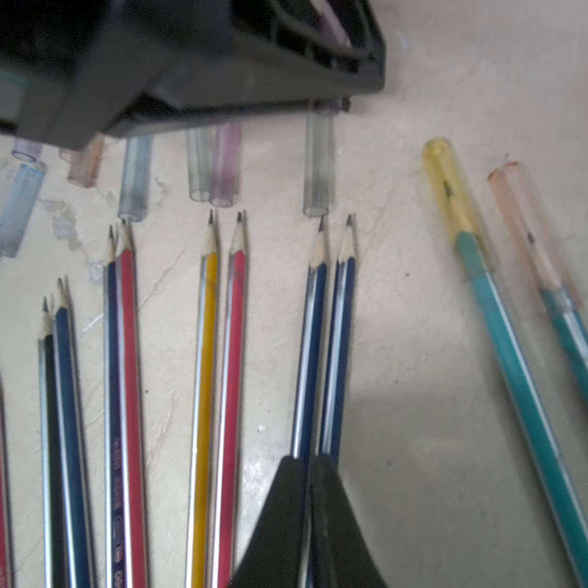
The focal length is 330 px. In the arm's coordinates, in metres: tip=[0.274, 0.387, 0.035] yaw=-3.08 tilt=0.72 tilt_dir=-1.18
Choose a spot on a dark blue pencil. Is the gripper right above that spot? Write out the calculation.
Dark blue pencil: at (64, 358)
Spot straight below the gripper: (326, 459)
Error right in the picture ≈ -0.122 m
Error up in the picture ≈ 0.033 m
Picture right, in the arm's axes = (cos(yaw), sin(yaw)) = (cos(-3.08), sin(-3.08)) = (-0.998, -0.062)
Picture up, in the arm's axes = (-sin(yaw), cos(yaw)) = (0.062, -0.998)
Move = error right · picture right + error up · picture up = -0.122 · (-0.998, -0.062) + 0.033 · (0.062, -0.998) = (0.124, -0.025) m
Goal = tip + move = (0.274, 0.387) + (0.124, -0.025) = (0.398, 0.362) m
Distance to move = √(0.124² + (-0.025)²) = 0.126 m
Lined up (within 0.02 m)? 0.126 ≥ 0.02, so no
